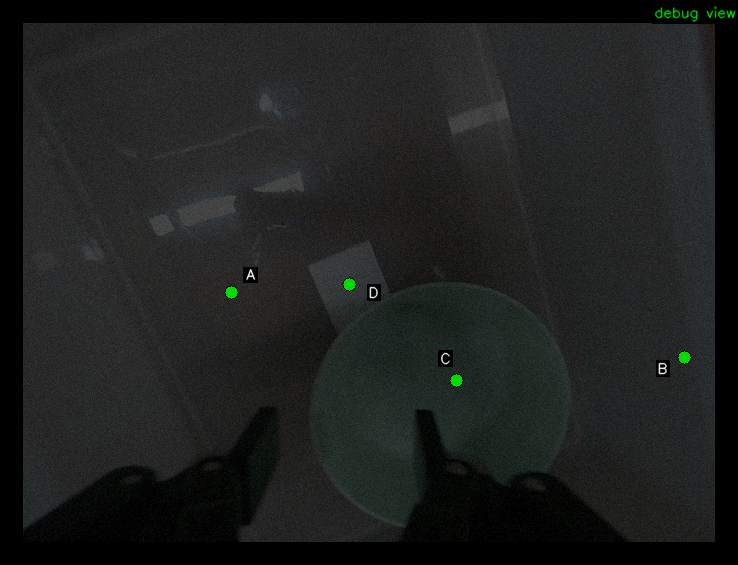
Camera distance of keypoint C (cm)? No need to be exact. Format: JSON {"value_cm": 24}
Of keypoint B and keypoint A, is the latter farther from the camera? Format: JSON {"value": true}
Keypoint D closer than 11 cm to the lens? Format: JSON {"value": false}
